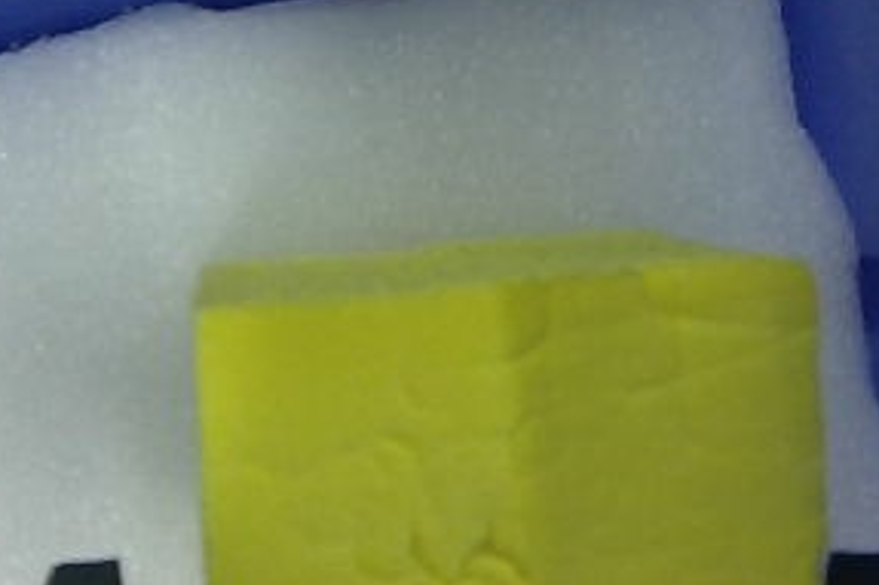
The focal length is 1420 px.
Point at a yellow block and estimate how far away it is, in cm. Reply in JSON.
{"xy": [516, 473], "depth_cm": 13.6}
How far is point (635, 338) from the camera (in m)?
0.137
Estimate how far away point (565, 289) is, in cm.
13.7
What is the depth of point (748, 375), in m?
0.137
